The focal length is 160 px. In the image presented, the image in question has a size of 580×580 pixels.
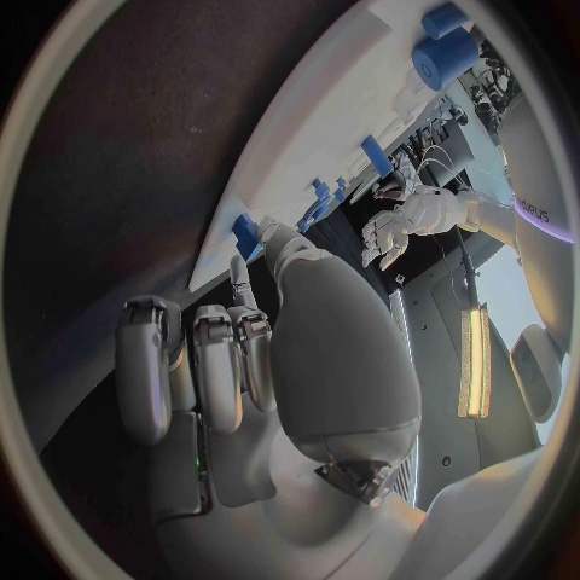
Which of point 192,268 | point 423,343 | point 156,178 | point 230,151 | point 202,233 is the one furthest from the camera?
point 423,343

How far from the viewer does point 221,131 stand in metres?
0.06

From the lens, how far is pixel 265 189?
8.5 cm

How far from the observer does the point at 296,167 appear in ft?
0.29

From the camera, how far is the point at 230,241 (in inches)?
5.54

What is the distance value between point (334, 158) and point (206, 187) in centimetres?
10.6

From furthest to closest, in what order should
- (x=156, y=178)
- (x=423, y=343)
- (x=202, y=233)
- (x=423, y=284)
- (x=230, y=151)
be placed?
(x=423, y=284) → (x=423, y=343) → (x=202, y=233) → (x=230, y=151) → (x=156, y=178)

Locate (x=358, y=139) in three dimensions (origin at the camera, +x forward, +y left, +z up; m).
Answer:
(0.115, -0.066, 0.109)

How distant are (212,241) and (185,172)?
2.32 inches

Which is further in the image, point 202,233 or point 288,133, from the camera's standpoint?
point 202,233

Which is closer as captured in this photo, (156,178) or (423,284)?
(156,178)

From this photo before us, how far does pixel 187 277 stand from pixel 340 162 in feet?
0.58

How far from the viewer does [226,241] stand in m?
0.14

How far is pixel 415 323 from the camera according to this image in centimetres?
164.6

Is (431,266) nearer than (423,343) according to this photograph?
No

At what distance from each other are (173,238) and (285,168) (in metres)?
0.07

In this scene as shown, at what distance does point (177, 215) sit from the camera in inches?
2.91

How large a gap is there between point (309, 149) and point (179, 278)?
13.2cm

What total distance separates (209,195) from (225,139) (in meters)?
0.03

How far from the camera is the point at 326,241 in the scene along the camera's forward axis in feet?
5.31

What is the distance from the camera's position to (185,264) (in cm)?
11.9

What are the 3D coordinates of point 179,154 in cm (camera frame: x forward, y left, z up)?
(4.9, 4.3, 4.4)

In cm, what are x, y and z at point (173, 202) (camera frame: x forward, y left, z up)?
(6.5, 5.6, 3.5)
